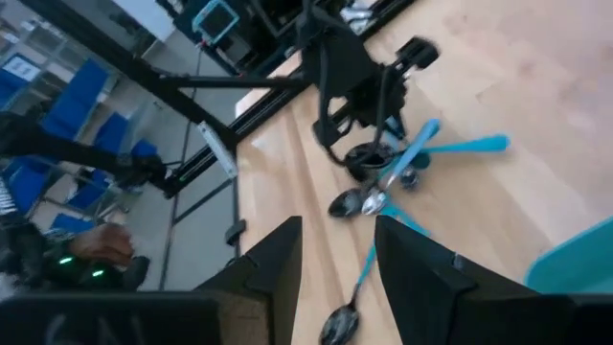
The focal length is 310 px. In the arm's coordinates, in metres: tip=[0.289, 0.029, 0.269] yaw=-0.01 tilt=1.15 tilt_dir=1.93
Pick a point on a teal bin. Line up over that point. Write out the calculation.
Teal bin: pixel (573, 269)
Where the gripper would land: (512, 342)
Error right in the image ≈ 0.067 m
Error up in the image ≈ 0.041 m
Image right, in the arm's axes = (cos(yaw), sin(yaw)) = (cos(-0.01), sin(-0.01)) = (1.000, -0.010)
Image up, in the arm's axes = (-sin(yaw), cos(yaw)) = (0.010, 1.000)
Move = error right · image right + error up · image up = 0.067 · (1.000, -0.010) + 0.041 · (0.010, 1.000) = (0.067, 0.040) m
Goal = tip + move = (0.289, 0.029) + (0.067, 0.040) = (0.356, 0.069) m
Length of the move = √(0.067² + 0.040²) = 0.078 m
Lined up before moving (within 0.02 m)? 0.078 ≥ 0.02, so no
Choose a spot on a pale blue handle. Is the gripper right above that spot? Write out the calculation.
Pale blue handle: pixel (490, 144)
Where the gripper would land: (512, 342)
Error right in the image ≈ 0.054 m (as if seen from straight overhead; perspective puts the point's pixel left of the landing spot)
Error up in the image ≈ 0.209 m
Image right, in the arm's axes = (cos(yaw), sin(yaw)) = (cos(-0.01), sin(-0.01)) = (1.000, -0.010)
Image up, in the arm's axes = (-sin(yaw), cos(yaw)) = (0.010, 1.000)
Move = error right · image right + error up · image up = 0.054 · (1.000, -0.010) + 0.209 · (0.010, 1.000) = (0.056, 0.208) m
Goal = tip + move = (0.289, 0.029) + (0.056, 0.208) = (0.345, 0.237) m
Length of the move = √(0.056² + 0.208²) = 0.215 m
Lined up (within 0.02 m)? 0.215 ≥ 0.02, so no
